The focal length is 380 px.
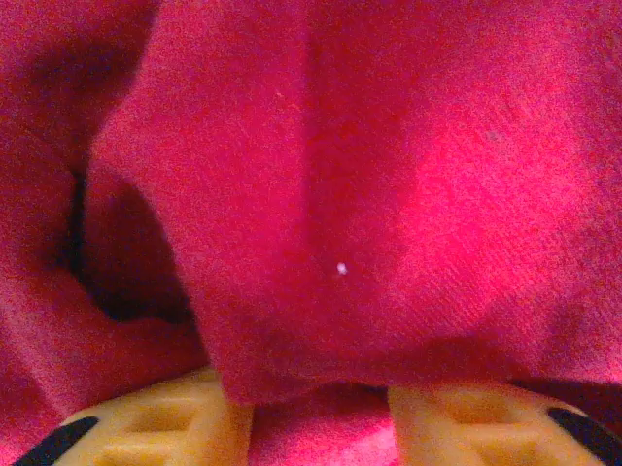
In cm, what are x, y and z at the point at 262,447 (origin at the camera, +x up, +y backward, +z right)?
(-5.1, -9.0, -1.2)

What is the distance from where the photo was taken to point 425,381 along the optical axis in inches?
2.48

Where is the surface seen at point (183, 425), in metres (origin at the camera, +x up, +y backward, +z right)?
(-0.035, -0.069, -0.024)

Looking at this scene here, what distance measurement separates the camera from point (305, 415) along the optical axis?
0.091 m

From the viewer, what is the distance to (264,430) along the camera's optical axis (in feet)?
0.292

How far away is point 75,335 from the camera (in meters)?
0.063

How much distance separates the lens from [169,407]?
7.0 centimetres

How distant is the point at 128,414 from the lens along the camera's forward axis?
6.5 centimetres

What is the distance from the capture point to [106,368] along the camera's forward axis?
6.4 cm

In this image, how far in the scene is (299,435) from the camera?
89mm

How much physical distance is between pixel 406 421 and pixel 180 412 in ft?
0.138

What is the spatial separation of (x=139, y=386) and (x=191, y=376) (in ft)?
0.037

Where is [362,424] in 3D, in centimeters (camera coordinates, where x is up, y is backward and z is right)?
(-4.5, -8.9, 1.2)

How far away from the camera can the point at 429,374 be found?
62 millimetres

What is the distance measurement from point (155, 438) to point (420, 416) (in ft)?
0.142
